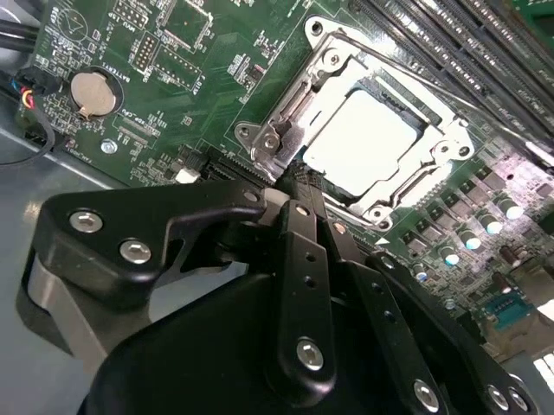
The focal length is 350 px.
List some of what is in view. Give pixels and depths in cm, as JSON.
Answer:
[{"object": "cpu cover", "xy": [290, 104], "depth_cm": 15.4}, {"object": "thin metal lever rod", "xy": [409, 73], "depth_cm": 14.9}, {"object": "coin battery", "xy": [92, 93], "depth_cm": 15.3}]

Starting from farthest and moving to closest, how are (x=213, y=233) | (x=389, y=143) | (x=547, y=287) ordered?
(x=547, y=287) → (x=389, y=143) → (x=213, y=233)

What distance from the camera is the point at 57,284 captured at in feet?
0.224

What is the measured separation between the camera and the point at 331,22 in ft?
0.458

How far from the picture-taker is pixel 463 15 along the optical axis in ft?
0.446

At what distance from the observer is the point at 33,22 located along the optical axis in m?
0.156

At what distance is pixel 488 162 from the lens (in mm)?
172

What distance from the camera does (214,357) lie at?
0.061 metres

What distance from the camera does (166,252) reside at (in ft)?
0.246

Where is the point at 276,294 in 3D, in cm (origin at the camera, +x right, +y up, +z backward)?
(0.0, -2.0, -7.8)

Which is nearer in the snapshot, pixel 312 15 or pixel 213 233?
pixel 213 233

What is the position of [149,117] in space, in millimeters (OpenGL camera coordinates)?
(-61, 43, -165)

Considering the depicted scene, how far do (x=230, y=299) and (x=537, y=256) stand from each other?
211 millimetres

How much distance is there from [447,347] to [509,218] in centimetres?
12.3

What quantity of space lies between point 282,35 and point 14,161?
0.134 m

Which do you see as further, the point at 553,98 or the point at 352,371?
the point at 553,98

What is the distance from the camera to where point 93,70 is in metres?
0.152

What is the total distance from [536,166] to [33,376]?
347mm
